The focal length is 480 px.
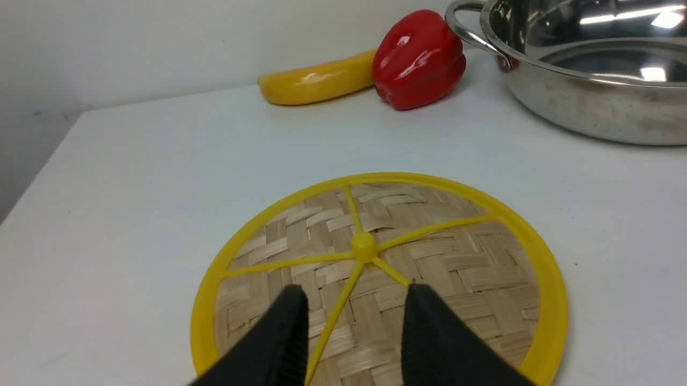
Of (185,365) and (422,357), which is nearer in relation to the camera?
(422,357)

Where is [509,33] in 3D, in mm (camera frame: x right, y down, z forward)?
(166, -168, 494)

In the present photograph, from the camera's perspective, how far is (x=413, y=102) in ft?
1.527

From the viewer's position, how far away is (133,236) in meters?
0.375

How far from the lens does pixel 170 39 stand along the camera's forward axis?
522 mm

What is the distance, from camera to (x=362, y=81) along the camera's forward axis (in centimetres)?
50.2

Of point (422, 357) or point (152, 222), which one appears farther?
point (152, 222)

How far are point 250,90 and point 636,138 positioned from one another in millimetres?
385

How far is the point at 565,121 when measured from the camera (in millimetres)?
399

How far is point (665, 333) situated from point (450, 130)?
239 millimetres

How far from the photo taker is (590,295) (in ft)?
0.923

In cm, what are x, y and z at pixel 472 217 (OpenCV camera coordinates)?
(8.4, 1.2, 32.3)

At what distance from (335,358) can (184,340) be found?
100 mm

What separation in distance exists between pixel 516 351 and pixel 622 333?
0.207 ft

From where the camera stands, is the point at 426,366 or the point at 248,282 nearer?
the point at 426,366

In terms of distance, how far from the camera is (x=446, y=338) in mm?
89

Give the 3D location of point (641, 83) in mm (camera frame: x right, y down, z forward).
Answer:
(200, -78, 330)

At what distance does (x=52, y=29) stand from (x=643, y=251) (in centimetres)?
56.5

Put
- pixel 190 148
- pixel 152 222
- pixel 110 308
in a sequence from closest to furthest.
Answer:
pixel 110 308 < pixel 152 222 < pixel 190 148

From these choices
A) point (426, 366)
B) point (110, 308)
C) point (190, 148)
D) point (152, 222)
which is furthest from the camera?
point (190, 148)

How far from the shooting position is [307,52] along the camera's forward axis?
21.53 inches

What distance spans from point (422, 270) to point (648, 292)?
12.8cm

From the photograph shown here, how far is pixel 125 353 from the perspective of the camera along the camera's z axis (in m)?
0.290
